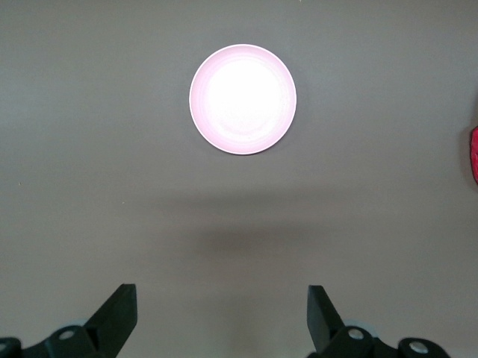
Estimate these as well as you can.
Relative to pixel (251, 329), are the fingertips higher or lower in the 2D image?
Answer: higher
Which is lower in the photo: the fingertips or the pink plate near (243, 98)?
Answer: the fingertips
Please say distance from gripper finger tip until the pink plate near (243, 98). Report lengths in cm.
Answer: 44.4 cm
